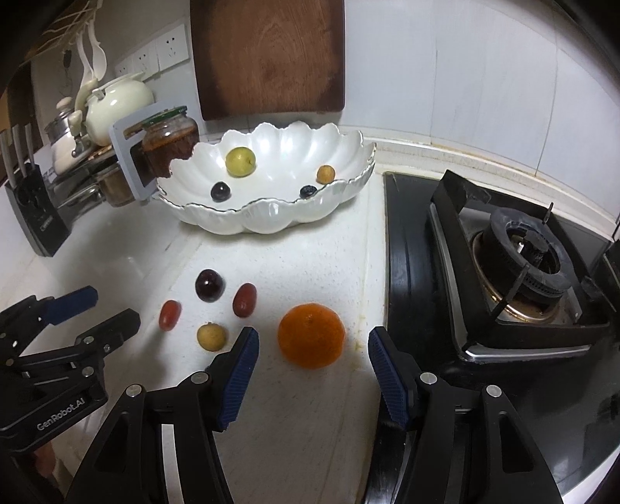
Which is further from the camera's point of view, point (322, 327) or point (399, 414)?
point (322, 327)

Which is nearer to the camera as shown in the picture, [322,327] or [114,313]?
[322,327]

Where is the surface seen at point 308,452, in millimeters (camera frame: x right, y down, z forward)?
(-3, 116, 116)

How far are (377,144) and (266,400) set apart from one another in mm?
397

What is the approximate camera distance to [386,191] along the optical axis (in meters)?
0.309

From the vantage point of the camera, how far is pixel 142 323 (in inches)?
7.24

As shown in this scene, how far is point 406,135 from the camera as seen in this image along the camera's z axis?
1.140 feet

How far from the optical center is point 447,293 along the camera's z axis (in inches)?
7.15

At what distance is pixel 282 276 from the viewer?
0.713ft

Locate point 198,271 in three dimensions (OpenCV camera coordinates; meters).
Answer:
(-0.119, 0.005, 0.227)

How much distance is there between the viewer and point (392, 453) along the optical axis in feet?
0.350

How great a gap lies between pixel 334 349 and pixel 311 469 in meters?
0.082

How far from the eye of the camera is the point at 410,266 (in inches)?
8.38

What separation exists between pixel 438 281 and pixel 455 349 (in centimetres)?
6.8

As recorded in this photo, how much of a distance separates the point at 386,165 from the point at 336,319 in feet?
1.070

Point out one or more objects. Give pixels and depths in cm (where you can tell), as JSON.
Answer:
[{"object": "gas stove", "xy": [519, 264]}, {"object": "knife block", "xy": [37, 217]}, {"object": "white scalloped bowl", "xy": [341, 144], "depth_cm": 33.0}, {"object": "orange", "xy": [311, 335], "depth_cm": 14.1}]

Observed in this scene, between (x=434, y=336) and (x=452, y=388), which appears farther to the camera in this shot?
(x=434, y=336)

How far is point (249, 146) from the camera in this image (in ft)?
1.195
